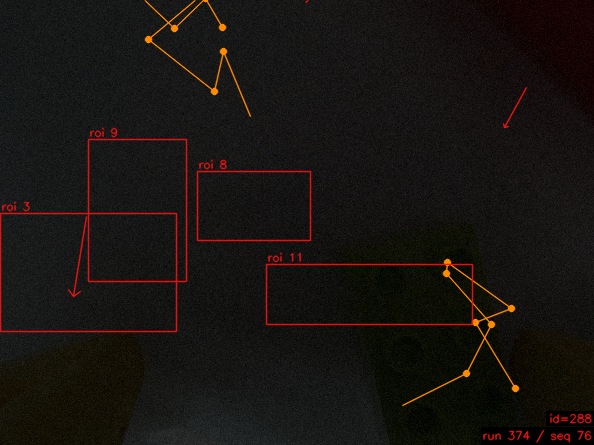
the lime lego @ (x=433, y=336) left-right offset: 2.5 cm to the right
